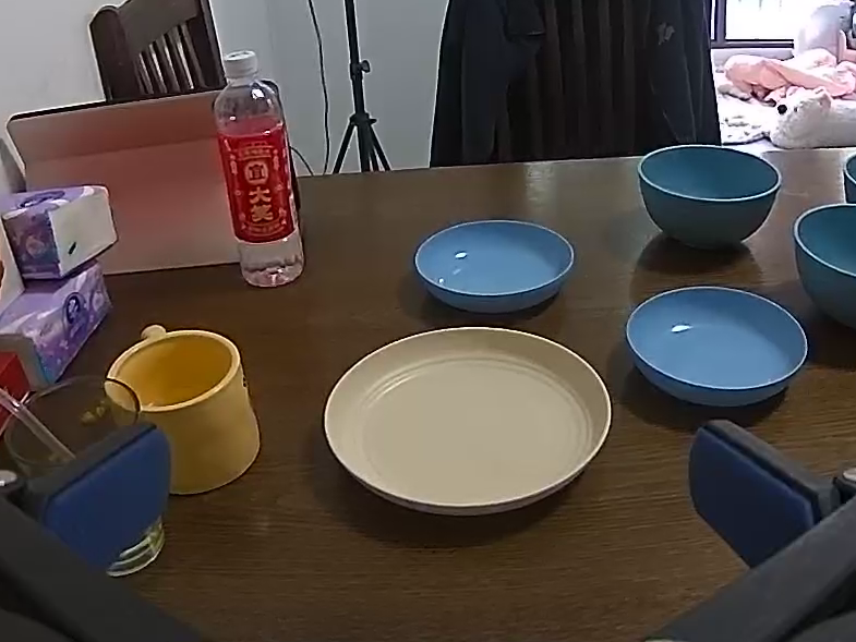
1. When the yellow mug at pixel [187, 409] is dragged toward the photo's centre, which side of it trails, right or left?
1. left 2. right
1
2. Which side of the yellow mug at pixel [187, 409] would you tap to send it away from the middle of the picture, right or left?
1. right 2. left
1
3. Pulling the red-labelled bottle at pixel [260, 189] to centre it in the picture: is the trailing edge its right or left side?
1. right 2. left
2
